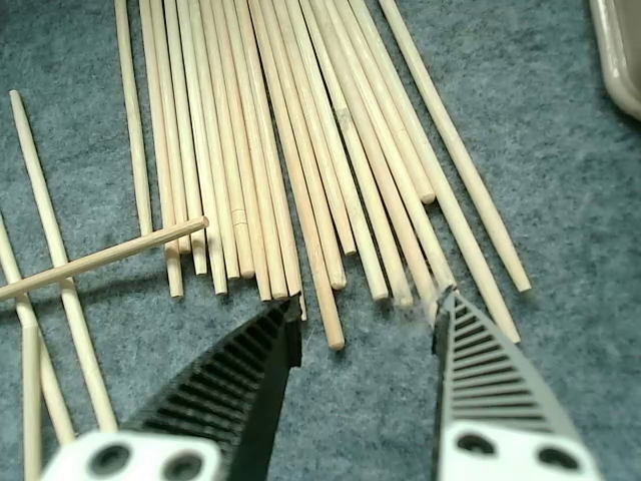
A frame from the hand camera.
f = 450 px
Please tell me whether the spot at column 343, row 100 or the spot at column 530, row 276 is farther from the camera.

the spot at column 343, row 100

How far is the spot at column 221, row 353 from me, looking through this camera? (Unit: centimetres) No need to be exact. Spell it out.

ten centimetres

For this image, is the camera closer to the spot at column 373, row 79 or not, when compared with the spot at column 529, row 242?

nope

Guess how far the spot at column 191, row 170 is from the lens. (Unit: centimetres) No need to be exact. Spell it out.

nineteen centimetres

